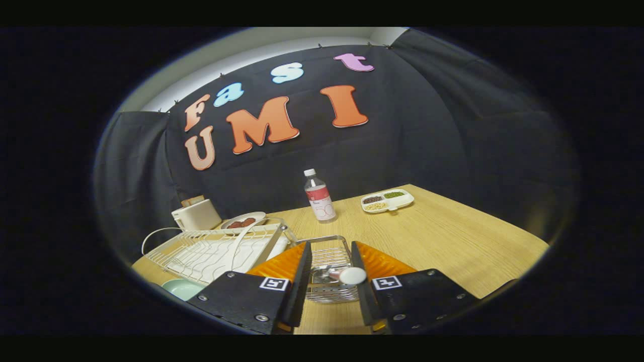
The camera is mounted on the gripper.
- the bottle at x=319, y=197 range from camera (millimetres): 438
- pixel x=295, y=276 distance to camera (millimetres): 86
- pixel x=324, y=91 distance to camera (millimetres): 626
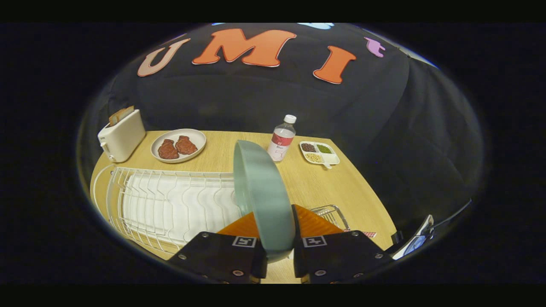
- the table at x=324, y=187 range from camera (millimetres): 424
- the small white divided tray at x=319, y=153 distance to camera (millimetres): 544
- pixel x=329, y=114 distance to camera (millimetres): 657
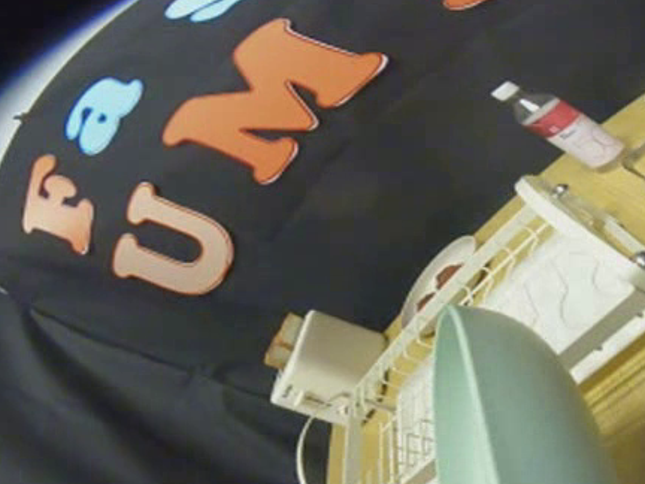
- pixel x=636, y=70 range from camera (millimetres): 672
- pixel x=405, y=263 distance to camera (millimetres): 982
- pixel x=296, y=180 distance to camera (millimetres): 940
